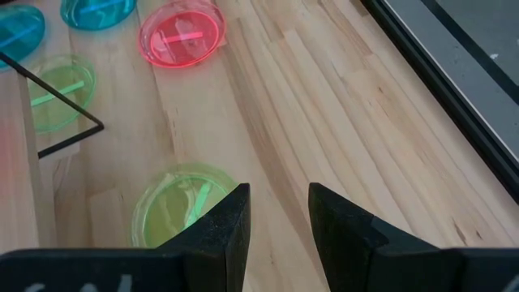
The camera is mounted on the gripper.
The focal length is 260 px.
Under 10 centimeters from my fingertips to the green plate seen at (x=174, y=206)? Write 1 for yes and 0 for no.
0

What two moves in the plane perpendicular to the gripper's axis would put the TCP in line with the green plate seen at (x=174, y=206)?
left 12.3 centimeters and down 14.3 centimeters

